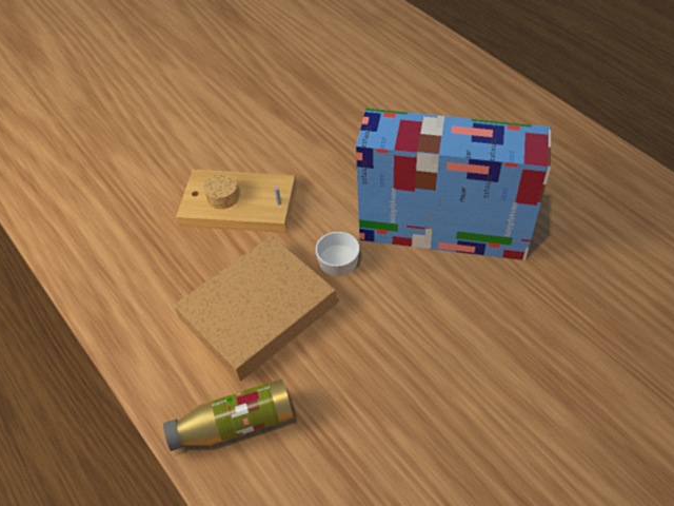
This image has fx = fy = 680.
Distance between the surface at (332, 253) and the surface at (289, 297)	10.1 centimetres
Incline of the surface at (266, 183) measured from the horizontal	0°
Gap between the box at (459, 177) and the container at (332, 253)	1.5 centimetres
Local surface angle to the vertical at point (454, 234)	0°
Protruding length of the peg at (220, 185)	2.2 centimetres
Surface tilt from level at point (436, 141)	0°
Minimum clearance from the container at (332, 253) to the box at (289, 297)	1.8 centimetres
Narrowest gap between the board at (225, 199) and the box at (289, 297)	2.9 centimetres
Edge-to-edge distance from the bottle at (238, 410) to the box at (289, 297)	2.6 centimetres
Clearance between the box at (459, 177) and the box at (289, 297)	8.8 centimetres
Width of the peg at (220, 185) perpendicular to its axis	4.3 centimetres
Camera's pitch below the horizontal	52°
